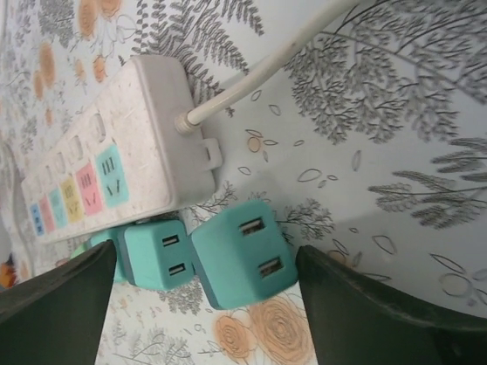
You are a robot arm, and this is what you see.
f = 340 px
Would the teal plug seen at (243, 252) need a longer hook than the strip seen at (120, 165) to pull it in to the camera?
no
If the arm must stay on the far side of the teal plug seen at (243, 252) from the strip seen at (120, 165), which side of the teal plug seen at (243, 252) should it be on, left or right?
right
Would the teal plug seen at (243, 252) have a bigger row number than the strip seen at (120, 165) in an image array where row 0 is the top?
yes
Does a leftward nudge carry the strip seen at (120, 165) toward the centre or away from the centre of the image?
away from the centre
Suppose a laser rangefinder on the camera measures both. Which reflection returns later, the strip seen at (120, 165) or the teal plug seen at (243, 252)?
the strip
